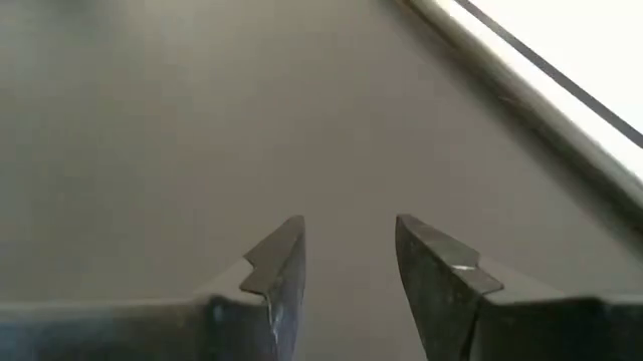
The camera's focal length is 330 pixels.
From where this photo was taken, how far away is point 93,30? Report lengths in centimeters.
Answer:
35.8
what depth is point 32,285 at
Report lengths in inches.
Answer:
9.0
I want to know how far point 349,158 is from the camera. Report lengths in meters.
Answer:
0.280
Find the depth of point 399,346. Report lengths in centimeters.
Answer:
21.2
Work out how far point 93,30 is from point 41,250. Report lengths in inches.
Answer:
9.8
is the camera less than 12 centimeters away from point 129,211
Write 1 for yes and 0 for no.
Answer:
0
